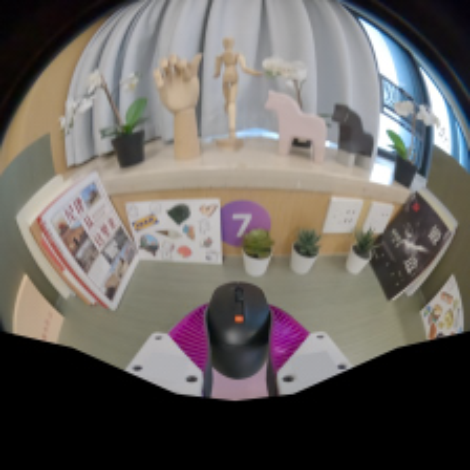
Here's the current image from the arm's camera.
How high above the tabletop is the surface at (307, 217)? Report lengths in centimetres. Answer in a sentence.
It's 11.2 centimeters up.
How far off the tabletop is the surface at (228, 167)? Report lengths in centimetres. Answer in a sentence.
It's 21.3 centimeters up.
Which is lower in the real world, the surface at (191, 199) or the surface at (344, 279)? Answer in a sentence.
The surface at (344, 279) is lower.
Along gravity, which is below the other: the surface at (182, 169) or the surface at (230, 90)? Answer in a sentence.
The surface at (182, 169) is lower.
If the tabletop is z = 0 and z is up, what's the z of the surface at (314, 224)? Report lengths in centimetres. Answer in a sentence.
It's 9.4 centimeters up.
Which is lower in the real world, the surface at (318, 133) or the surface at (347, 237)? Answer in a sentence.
The surface at (347, 237) is lower.
